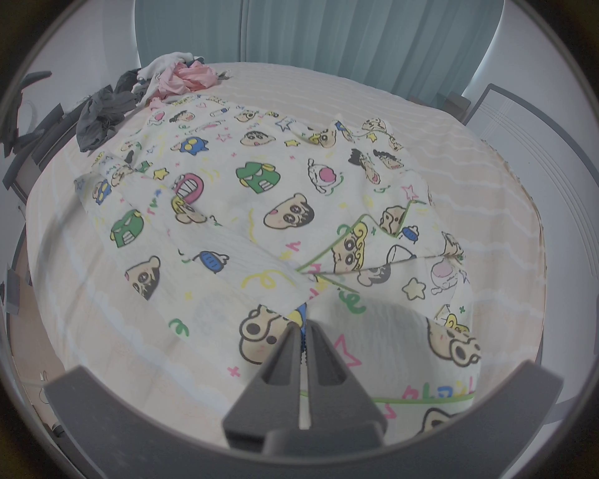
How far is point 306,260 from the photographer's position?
0.123 metres

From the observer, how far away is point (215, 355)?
0.081 metres

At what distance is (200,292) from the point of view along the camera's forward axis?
10.3 centimetres

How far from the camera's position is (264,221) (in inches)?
5.76

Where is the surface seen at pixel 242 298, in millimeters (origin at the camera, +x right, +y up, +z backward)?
(-36, -37, -97)

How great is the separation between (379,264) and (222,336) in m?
0.137

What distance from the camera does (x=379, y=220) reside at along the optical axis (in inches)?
6.37

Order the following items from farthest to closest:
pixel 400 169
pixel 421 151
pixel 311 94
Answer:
pixel 311 94, pixel 421 151, pixel 400 169

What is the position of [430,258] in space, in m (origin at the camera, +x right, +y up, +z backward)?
(0.135, -0.020, -0.137)

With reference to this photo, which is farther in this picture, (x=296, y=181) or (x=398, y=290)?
(x=296, y=181)

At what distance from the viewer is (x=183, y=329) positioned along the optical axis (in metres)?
0.088

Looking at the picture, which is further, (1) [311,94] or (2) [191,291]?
(1) [311,94]

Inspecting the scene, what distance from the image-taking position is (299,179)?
18.0 cm

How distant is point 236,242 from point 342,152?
7.06 inches

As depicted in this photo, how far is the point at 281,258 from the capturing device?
0.127m

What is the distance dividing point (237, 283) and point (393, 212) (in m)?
0.170

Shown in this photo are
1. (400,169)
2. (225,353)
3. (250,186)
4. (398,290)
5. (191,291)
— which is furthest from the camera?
(400,169)

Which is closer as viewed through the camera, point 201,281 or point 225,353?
point 225,353

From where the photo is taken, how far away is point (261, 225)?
144 mm

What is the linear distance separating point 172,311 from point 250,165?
0.554ft

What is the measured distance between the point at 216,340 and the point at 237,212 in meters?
0.109

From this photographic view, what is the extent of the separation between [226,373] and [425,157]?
1.439 ft

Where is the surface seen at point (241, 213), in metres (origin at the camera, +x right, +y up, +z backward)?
(-0.054, 0.025, -0.147)
